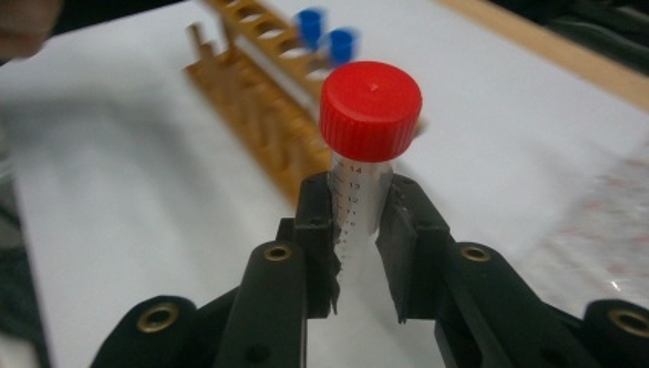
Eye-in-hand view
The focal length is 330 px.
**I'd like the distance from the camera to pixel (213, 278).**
I'd estimate 0.220 metres.

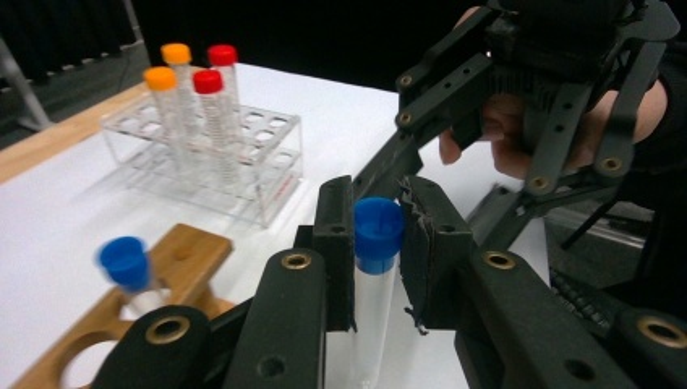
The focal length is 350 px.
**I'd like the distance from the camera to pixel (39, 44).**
I'd estimate 1.873 metres.

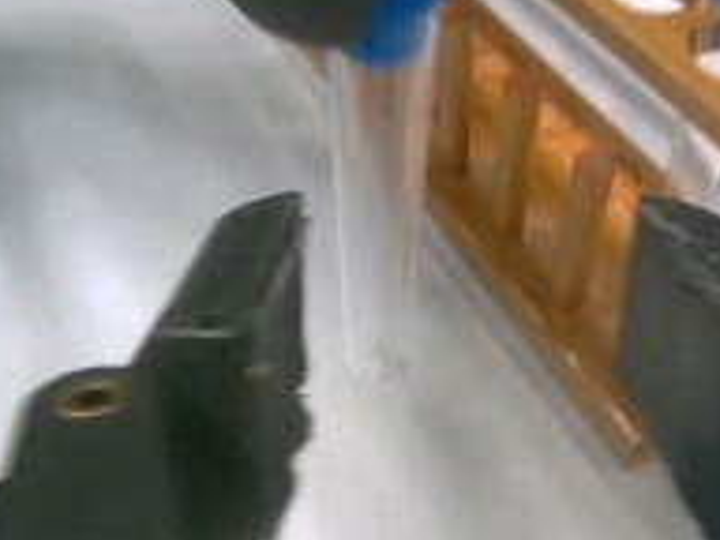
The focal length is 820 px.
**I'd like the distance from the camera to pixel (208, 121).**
I'd estimate 0.301 metres.

